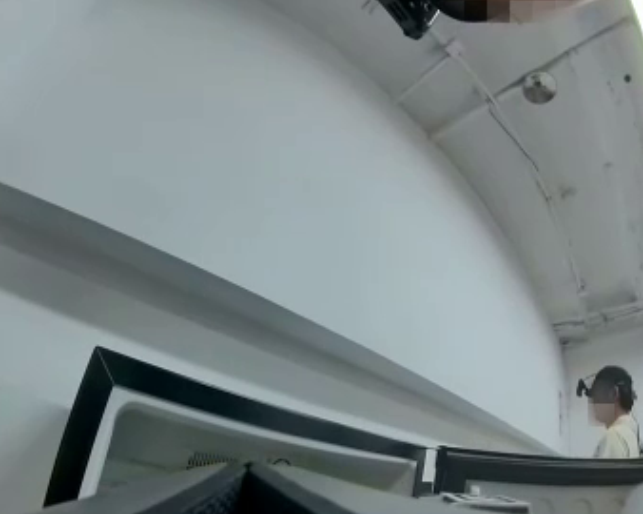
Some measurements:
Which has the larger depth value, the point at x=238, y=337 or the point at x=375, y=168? point at x=375, y=168
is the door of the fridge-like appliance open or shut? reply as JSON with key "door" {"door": "open"}
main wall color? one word White
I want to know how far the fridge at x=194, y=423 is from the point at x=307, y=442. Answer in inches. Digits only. 4.7
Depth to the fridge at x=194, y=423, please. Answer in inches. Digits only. 7.0
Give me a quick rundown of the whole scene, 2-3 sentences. The camera is tilted up in a white room, with a big plain wall and a ceiling with pipes or conduit running along it. At the bottom is a dark-framed, fridge-like appliance with a pale interior and its door open. A person in a light top with dark headgear is at the right edge, and part of another head with dark gear shows at the top, both faces blurred.
